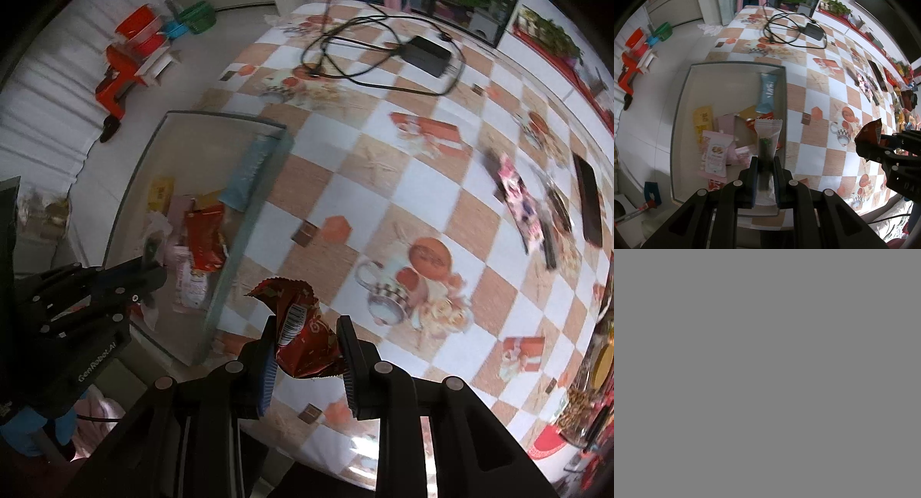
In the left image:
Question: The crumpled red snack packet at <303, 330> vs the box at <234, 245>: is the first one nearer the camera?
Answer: yes

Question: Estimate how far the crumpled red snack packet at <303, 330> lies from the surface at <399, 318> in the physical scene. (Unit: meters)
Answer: 0.166 m

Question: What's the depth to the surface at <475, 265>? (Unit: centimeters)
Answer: 22.1 cm

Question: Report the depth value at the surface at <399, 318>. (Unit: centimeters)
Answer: 23.5 cm

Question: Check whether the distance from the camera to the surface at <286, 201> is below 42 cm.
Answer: yes

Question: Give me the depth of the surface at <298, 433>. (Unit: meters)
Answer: 0.246 m

